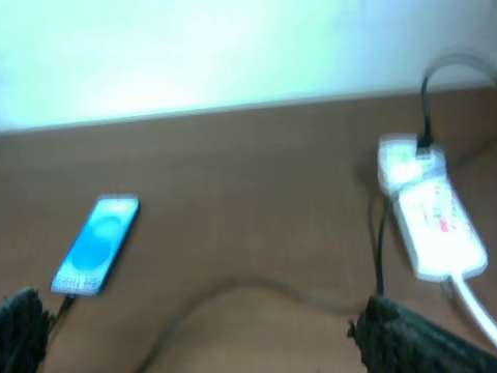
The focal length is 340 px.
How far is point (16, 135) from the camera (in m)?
0.787
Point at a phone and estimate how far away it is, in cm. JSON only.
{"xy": [82, 274], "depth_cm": 42.9}
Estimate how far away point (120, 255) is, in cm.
45.0
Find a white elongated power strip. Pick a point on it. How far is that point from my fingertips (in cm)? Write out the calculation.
Where the fingertips would meet: pixel (204, 308), depth: about 9.5 cm
White elongated power strip: pixel (446, 250), depth: about 33.8 cm
Ahead = object depth - fingertip depth = 33.8 - 9.5 = 24.3 cm
Right of the fingertips: about 24.6 cm
Down from the fingertips: about 3.1 cm
Distance = sqrt(ahead^2 + right^2 + down^2) = sqrt(24.3^2 + 24.6^2 + 3.1^2) = 34.7 cm
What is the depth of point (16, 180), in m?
0.640
